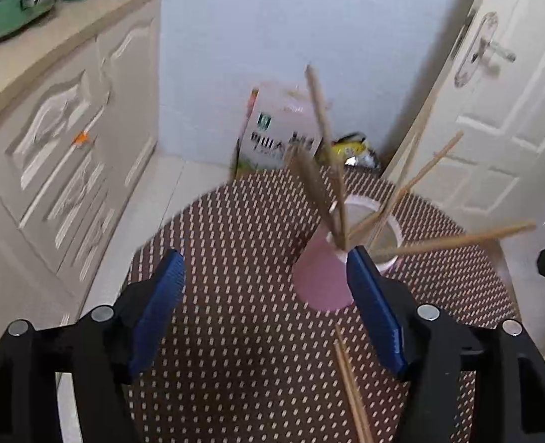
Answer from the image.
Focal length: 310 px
What is the distance between the camera and the brown dotted mat located at <233, 390>?
263mm

How much distance separates the camera from the point at <489, 137>?
866mm

Which is the closer of the two, the point at <189, 85> or the cream counter located at <12, 64>?
the cream counter located at <12, 64>

Estimate the camera's range to the pink cup located at <324, 280>.
287mm

depth of the point at <399, 96>
1004mm

From this vantage point, how far off is the point at <504, 71>?
654mm

Is the point at <211, 76> more distant from the camera than 400mm? Yes or no?
yes

